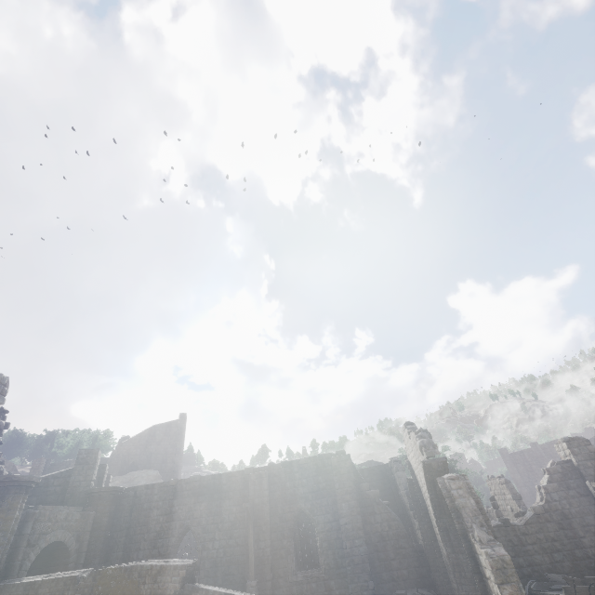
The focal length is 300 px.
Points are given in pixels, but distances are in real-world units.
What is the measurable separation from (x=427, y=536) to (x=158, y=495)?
17.2 meters

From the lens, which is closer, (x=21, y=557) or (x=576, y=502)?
(x=21, y=557)

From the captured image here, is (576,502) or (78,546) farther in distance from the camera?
(78,546)

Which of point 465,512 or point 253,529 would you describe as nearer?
point 465,512

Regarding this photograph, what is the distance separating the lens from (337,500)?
1830 cm

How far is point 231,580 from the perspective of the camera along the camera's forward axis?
1723 centimetres

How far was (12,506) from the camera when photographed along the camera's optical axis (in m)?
14.2

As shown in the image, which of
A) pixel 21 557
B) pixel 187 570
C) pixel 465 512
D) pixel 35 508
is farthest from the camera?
pixel 35 508

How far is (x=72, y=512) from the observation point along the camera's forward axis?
1767cm

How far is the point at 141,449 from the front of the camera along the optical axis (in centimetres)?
5003

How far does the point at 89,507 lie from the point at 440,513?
817 inches

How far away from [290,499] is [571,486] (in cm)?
1634

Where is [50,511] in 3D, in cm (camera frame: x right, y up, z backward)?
(-1360, -1181, -1639)

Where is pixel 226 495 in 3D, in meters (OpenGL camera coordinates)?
(-4.74, -13.22, -19.81)

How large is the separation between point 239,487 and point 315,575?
6.52 metres

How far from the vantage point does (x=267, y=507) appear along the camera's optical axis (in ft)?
61.4

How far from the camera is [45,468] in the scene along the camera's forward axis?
46.8 metres

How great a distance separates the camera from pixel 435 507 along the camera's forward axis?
1205 cm

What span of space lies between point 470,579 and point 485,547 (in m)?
4.10

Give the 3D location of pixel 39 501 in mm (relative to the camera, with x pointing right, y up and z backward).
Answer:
(-16748, -13247, -19312)

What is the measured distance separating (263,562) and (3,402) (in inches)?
649

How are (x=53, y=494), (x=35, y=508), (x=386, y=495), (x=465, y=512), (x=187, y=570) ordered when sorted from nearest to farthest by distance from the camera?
(x=465, y=512), (x=187, y=570), (x=35, y=508), (x=53, y=494), (x=386, y=495)

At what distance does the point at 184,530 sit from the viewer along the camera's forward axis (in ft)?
62.5
